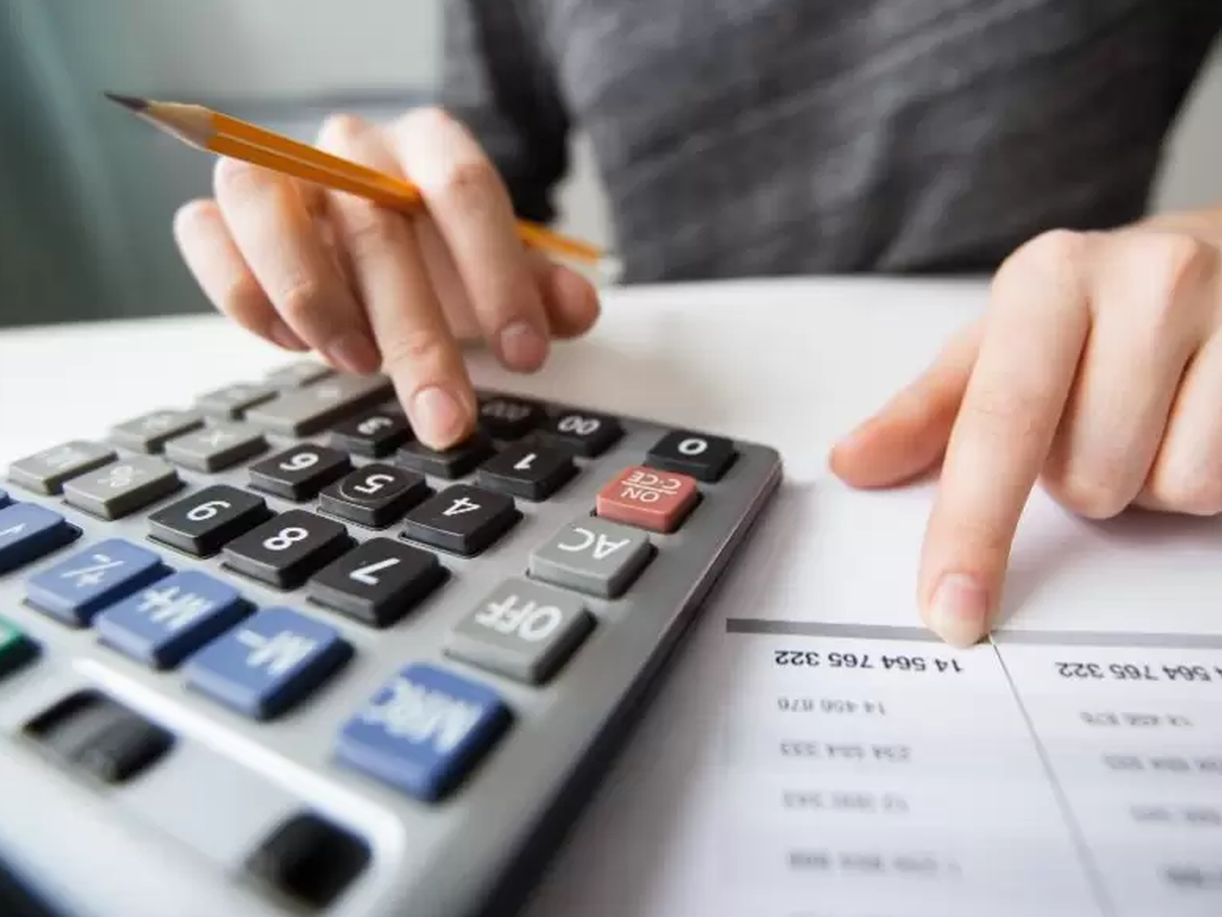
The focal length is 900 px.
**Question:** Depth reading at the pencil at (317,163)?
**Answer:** It's about 9.7 in away.

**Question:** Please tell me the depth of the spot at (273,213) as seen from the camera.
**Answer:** 10.6 in from the camera.

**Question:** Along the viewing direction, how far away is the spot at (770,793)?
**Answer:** It's 6.1 in away.

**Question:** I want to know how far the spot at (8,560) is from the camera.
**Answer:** Around 7.3 in.

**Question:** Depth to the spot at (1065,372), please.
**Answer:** Looks like 8.3 in.

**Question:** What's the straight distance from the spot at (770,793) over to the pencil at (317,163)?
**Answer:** Approximately 7.9 in.

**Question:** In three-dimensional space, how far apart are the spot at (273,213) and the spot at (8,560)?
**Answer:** Somewhere around 5.0 in.

